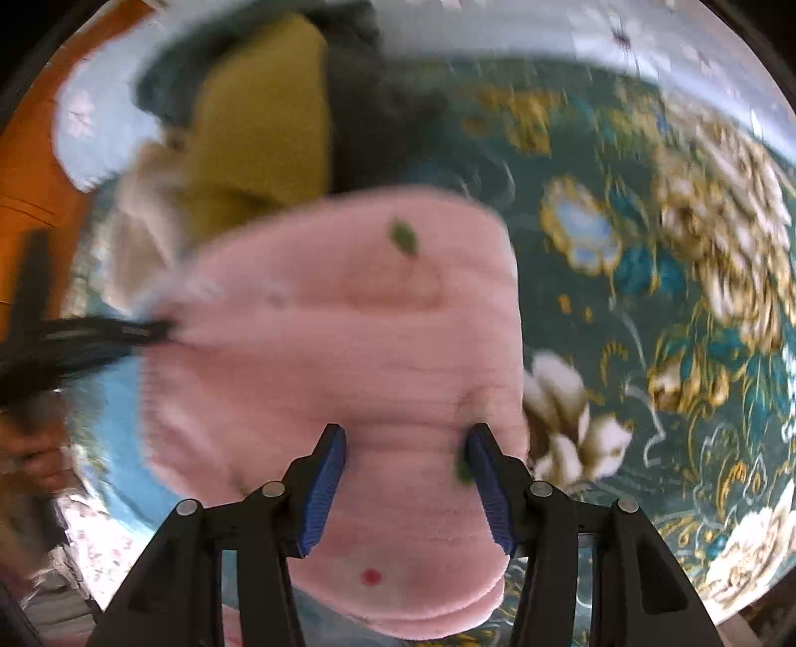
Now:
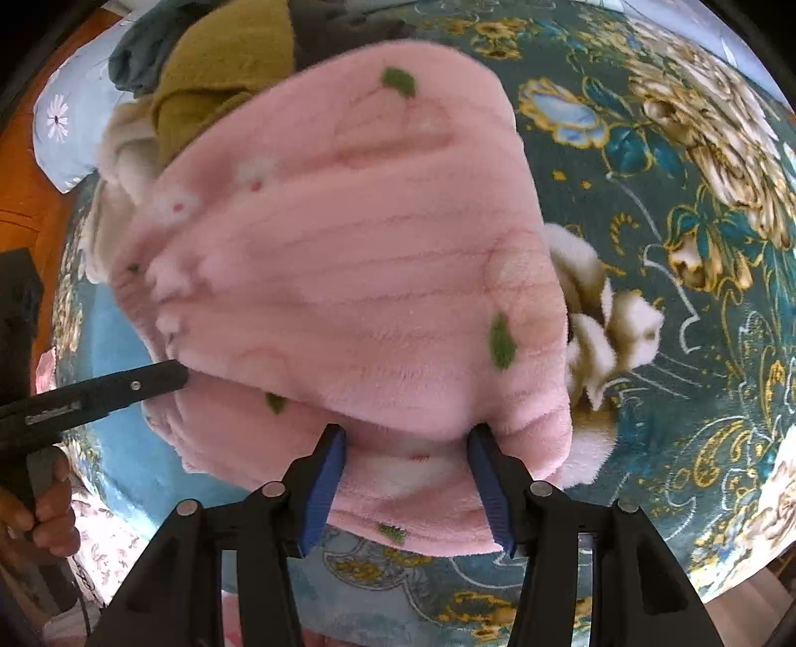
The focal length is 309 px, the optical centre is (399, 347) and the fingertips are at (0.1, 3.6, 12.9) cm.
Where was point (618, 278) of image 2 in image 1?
[597, 406]
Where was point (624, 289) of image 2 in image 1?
[600, 415]
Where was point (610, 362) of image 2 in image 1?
[576, 473]
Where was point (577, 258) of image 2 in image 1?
[564, 387]
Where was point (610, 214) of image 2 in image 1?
[603, 343]
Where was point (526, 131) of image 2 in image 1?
[543, 255]
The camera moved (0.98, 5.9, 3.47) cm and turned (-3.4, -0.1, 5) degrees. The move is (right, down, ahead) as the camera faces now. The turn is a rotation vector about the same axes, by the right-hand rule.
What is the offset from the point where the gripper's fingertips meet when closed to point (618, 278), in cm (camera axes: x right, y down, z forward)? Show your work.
Match in image 1: (597, 406)
Lens distortion: too large to triangulate
Depth ~ 14.9 cm
Right of the camera ~ 13.3 cm
Down from the camera ~ -4.2 cm
Offset = (right, down, depth) - fingertips = (13.3, -4.2, 14.9) - (0.1, 3.6, 12.9) = (13.2, -7.8, 2.0) cm
Between the fingers? no
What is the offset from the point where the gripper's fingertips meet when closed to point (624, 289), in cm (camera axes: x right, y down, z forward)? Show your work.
Match in image 1: (600, 415)
Lens distortion: too large to triangulate
Depth ~ 14.8 cm
Right of the camera ~ 13.6 cm
Down from the camera ~ -3.5 cm
Offset = (right, down, depth) - fingertips = (13.6, -3.5, 14.8) - (0.1, 3.6, 12.9) = (13.5, -7.1, 1.9) cm
Between the fingers? no
